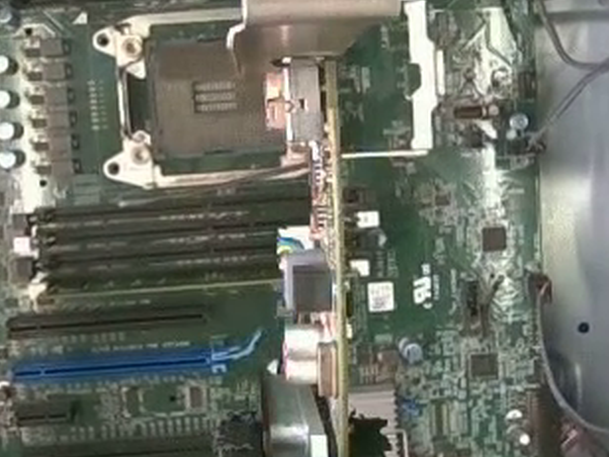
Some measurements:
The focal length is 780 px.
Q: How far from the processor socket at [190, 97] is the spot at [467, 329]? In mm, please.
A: 164 millimetres
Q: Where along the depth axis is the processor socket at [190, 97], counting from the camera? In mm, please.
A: 339 millimetres
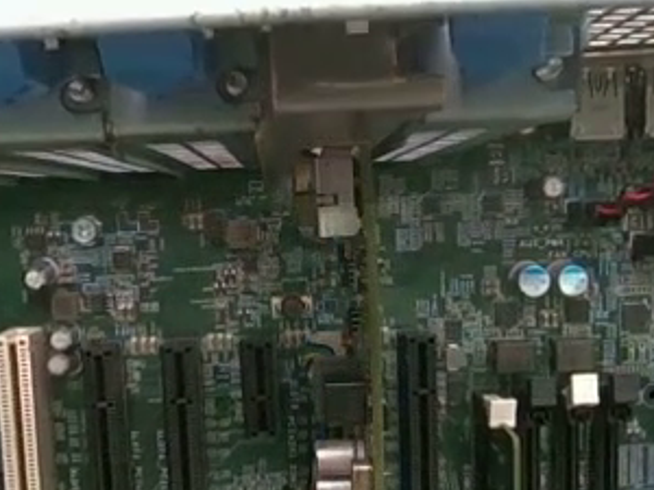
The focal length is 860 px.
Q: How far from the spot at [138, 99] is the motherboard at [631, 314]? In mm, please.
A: 159 millimetres
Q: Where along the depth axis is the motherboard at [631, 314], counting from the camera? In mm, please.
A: 227 millimetres
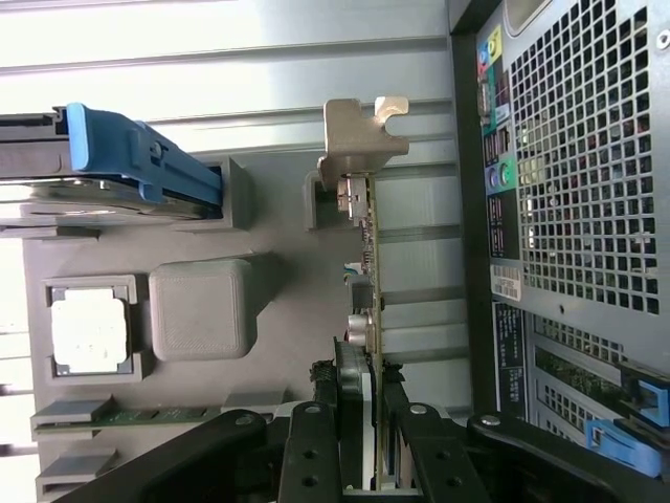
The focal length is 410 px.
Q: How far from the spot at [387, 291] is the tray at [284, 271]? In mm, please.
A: 68 millimetres
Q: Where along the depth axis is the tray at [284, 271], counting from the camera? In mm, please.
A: 260 millimetres
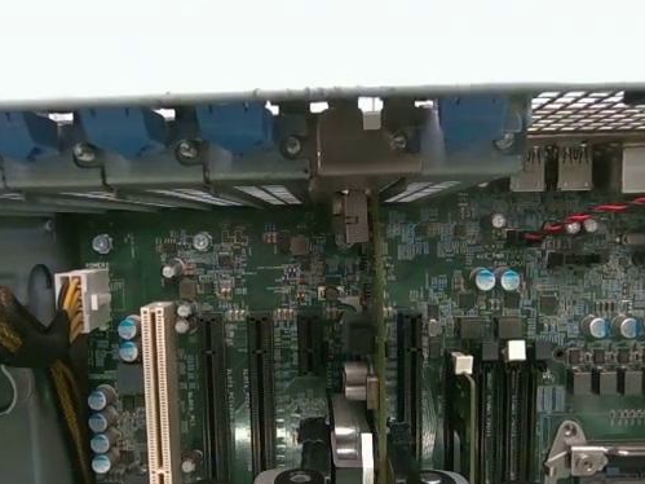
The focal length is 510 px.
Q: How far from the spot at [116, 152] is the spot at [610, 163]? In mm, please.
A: 172 millimetres
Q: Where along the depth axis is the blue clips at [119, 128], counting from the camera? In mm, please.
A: 88 millimetres
